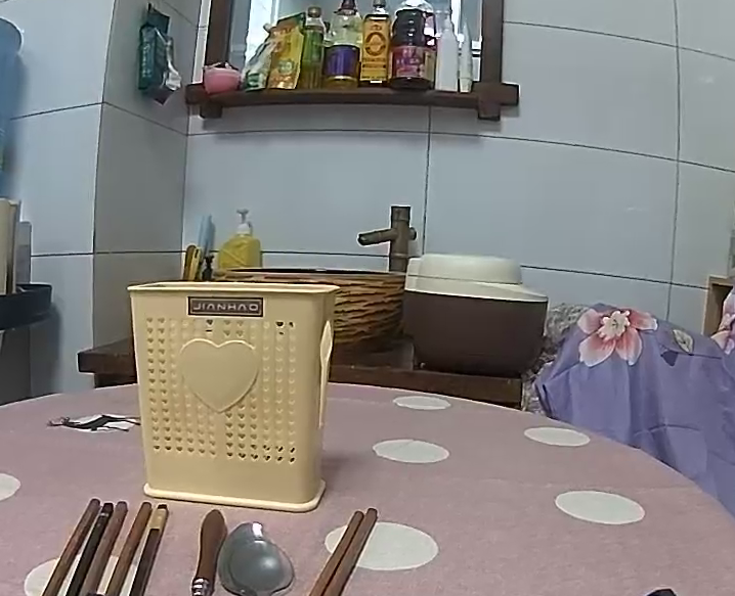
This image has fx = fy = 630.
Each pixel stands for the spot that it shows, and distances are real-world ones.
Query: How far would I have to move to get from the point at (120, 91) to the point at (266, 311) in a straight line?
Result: Around 0.99m.
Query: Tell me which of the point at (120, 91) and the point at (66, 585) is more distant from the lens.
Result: That's the point at (120, 91).
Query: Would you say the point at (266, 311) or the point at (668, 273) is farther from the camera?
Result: The point at (668, 273), it's more distant.
